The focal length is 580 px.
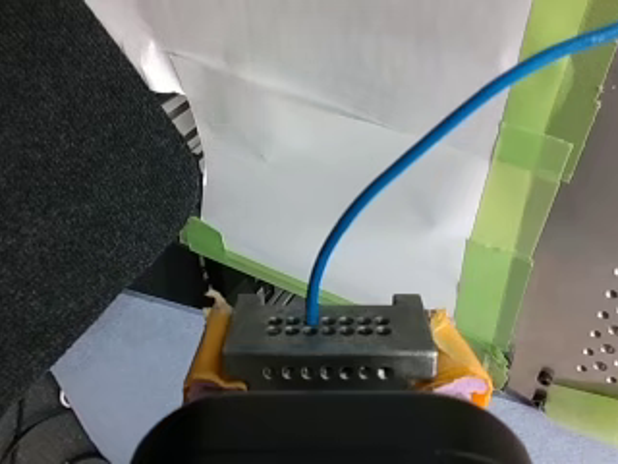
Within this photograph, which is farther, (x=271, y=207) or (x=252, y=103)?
(x=271, y=207)

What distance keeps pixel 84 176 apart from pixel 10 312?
11.4 centimetres

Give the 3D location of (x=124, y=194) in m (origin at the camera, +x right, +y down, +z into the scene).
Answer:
(-0.152, -0.031, 0.484)

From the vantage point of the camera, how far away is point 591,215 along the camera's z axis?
32.4cm

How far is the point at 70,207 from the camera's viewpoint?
45.3 centimetres

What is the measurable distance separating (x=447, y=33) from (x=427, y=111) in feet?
0.16

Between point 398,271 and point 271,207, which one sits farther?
point 271,207

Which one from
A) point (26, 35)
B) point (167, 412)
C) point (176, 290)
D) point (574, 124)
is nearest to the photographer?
point (574, 124)

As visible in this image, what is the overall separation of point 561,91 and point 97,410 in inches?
27.32

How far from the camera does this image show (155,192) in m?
0.50

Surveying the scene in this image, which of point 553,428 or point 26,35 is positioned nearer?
point 26,35

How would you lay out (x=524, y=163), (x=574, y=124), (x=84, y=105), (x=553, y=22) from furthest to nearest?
(x=84, y=105) > (x=524, y=163) > (x=574, y=124) > (x=553, y=22)

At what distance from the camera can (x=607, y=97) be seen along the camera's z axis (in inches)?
10.97

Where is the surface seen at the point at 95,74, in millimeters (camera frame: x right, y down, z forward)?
(-169, -124, 468)

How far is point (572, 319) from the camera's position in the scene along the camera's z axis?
15.02 inches

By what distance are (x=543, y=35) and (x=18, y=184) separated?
0.36 metres

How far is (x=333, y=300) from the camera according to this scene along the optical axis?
528 mm

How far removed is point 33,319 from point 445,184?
0.32m

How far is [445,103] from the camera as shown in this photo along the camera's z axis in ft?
1.09

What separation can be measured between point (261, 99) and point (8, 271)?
8.70 inches

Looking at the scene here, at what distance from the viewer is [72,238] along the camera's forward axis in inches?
17.90

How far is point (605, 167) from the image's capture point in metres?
0.30

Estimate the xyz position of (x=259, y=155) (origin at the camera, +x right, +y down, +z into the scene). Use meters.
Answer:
(-0.040, -0.062, 0.474)
